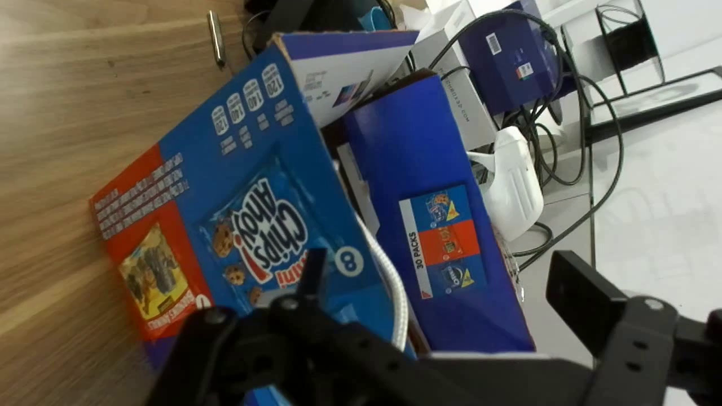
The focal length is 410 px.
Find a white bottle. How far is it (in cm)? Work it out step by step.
Position in the image: (513, 185)
Edges: (495, 142), (526, 230)
Size in pixels = √((526 − 495)² + (230 − 142)²) = 93 px
Actual size ≈ 8.2 cm
Depth = focal length × actual size ÷ size in pixels = 410 × 8.2 ÷ 93 = 36.2 cm
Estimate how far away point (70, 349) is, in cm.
27.6
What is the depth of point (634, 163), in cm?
88.4
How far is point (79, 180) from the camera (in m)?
0.31
